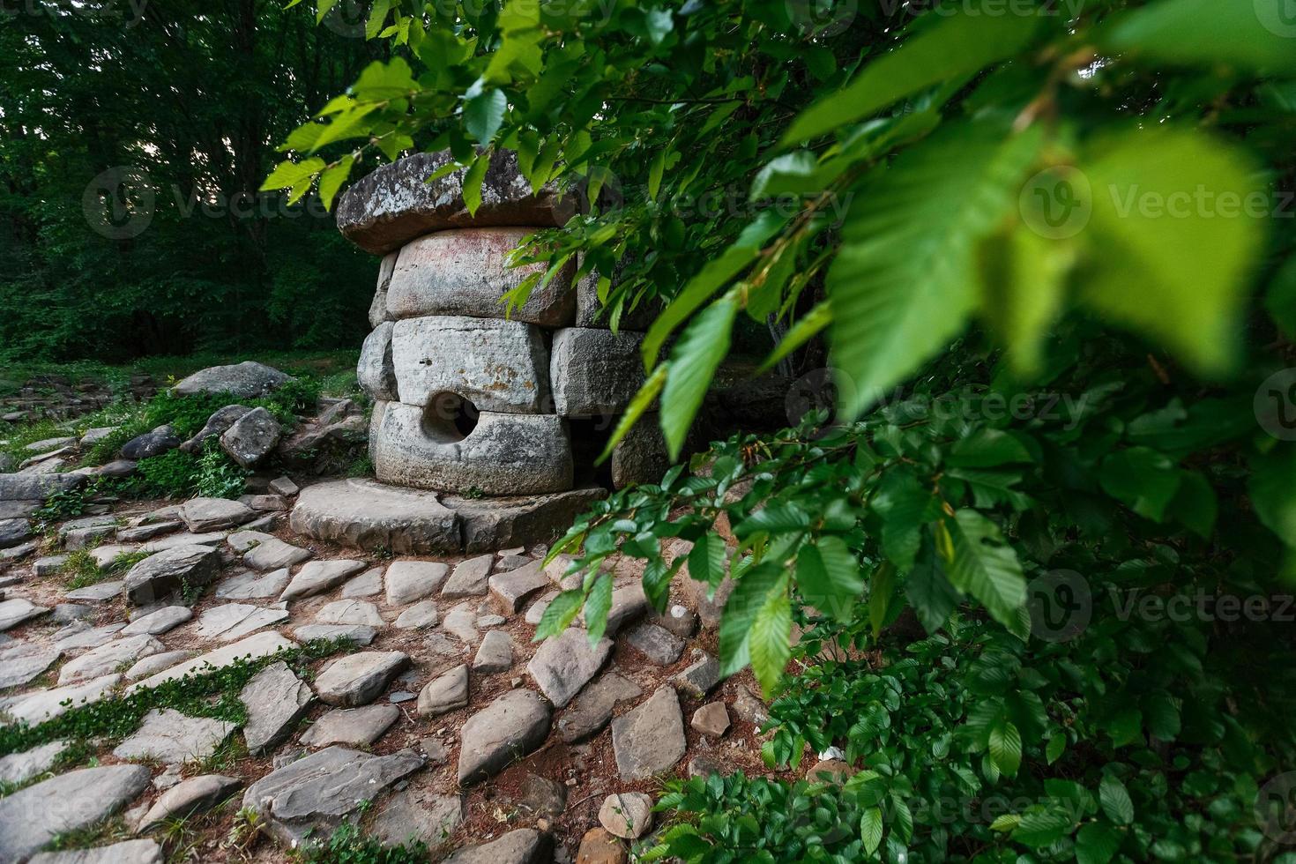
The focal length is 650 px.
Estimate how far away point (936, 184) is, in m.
0.994
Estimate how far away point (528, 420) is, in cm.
445.5
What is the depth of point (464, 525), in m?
4.047
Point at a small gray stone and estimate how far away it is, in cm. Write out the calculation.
Position in the image: (352, 726)
Opposite edges: (302, 737), (399, 714)
Apparent span = sqrt((399 - 302)^2 + (737 - 714)^2) = 100 px
Actual span: about 41.9 cm
Distance from the camera = focal length * actual span / apparent span = 650 * 41.9 / 100 = 272.4 cm
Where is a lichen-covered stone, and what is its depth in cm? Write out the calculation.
Position in the image: (474, 279)
Opposite edges: (394, 271), (574, 294)
Apparent span = sqrt((574 - 394)^2 + (294 - 271)^2) = 181 px
Actual span: about 125.7 cm
Distance from the camera = focal length * actual span / apparent span = 650 * 125.7 / 181 = 451.4 cm
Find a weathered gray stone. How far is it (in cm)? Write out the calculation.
Position in the image: (441, 200)
Opposite edges: (337, 207), (573, 197)
Apparent span = sqrt((573 - 337)^2 + (207 - 197)^2) = 236 px
Actual span: about 161.0 cm
Distance from the camera = focal length * actual span / apparent span = 650 * 161.0 / 236 = 443.4 cm
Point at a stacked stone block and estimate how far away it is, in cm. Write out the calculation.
Position in the image: (473, 345)
Opposite edges: (400, 160), (546, 493)
Apparent span = sqrt((546 - 400)^2 + (493 - 160)^2) = 364 px
Actual span: about 250.9 cm
Distance from the camera = focal length * actual span / apparent span = 650 * 250.9 / 364 = 448.0 cm
